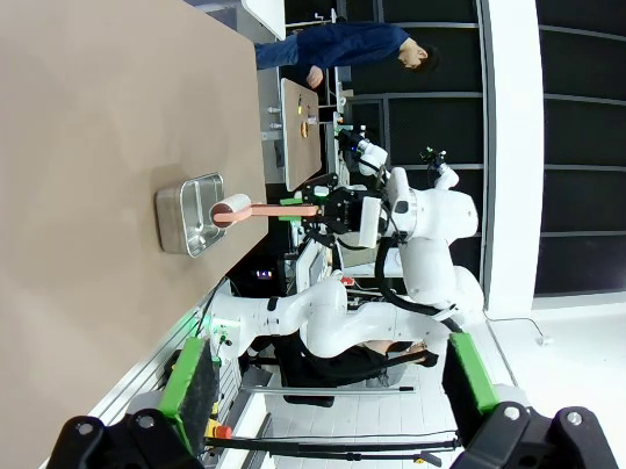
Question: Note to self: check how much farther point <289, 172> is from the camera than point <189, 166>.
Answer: 139.6 cm

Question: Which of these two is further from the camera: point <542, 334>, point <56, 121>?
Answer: point <542, 334>

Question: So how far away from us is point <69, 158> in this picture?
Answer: 44.2 cm

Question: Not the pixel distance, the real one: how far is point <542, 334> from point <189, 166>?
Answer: 405.1 cm

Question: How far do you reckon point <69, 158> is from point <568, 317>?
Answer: 474.7 cm

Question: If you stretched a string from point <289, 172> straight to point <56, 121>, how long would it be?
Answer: 178.1 cm

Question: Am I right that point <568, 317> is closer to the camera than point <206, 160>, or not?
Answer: no

